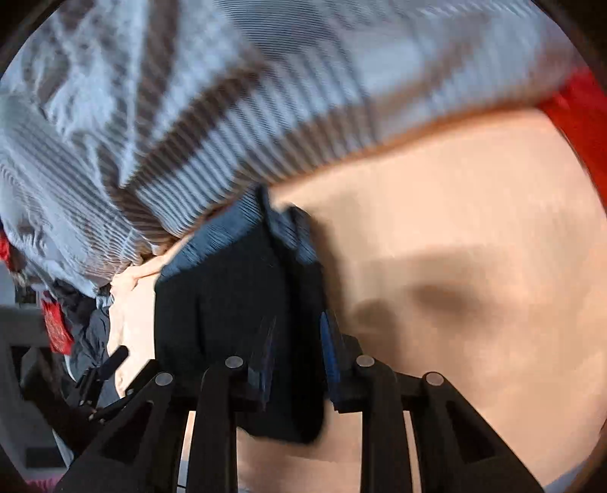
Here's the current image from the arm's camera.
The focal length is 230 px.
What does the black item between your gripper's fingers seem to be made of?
Fabric
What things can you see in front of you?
Striped cloth, folded black cloth, peach-coloured sheet, red items, dark clothes
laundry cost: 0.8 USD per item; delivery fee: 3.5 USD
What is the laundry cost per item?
0.8 USD
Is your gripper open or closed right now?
Your gripper is open, with its fingers spread apart.
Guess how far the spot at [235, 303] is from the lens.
Close to 186 millimetres.
